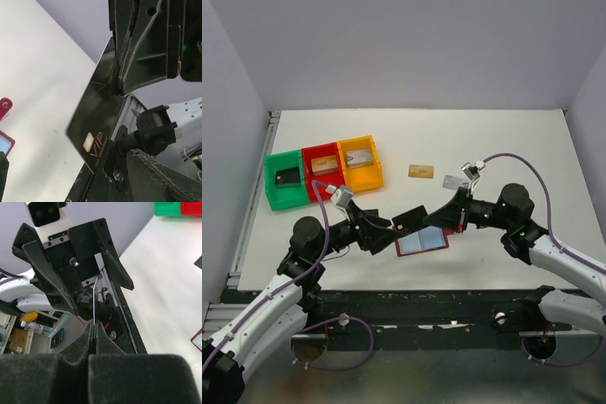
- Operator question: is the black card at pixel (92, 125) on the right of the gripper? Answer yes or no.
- Yes
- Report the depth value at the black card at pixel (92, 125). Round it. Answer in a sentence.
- From the lens, the black card at pixel (92, 125) is about 15 centimetres away.
